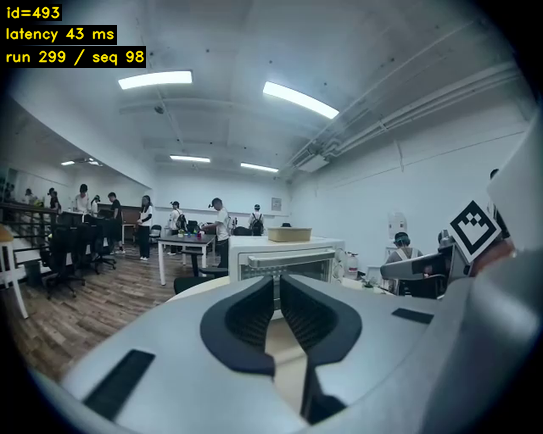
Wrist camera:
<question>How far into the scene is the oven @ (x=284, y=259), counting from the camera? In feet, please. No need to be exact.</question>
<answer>Its depth is about 1 foot.</answer>
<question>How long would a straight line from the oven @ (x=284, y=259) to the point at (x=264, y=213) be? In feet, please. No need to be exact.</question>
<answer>Just about 15 feet.</answer>
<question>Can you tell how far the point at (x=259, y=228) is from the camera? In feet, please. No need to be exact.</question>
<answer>Depth: 12 feet.</answer>
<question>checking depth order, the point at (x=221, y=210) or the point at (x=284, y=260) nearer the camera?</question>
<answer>The point at (x=284, y=260), by the look of it.</answer>
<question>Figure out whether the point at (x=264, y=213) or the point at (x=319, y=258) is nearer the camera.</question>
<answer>Should be the point at (x=319, y=258).</answer>
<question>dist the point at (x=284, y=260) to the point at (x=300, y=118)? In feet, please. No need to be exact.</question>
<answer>Best guess: 10 feet.</answer>
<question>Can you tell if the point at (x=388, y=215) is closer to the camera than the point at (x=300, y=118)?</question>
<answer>Yes</answer>
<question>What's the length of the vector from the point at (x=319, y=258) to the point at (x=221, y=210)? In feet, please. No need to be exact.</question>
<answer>That's roughly 8 feet.</answer>
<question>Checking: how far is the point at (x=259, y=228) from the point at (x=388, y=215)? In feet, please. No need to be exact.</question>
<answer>About 10 feet apart.</answer>
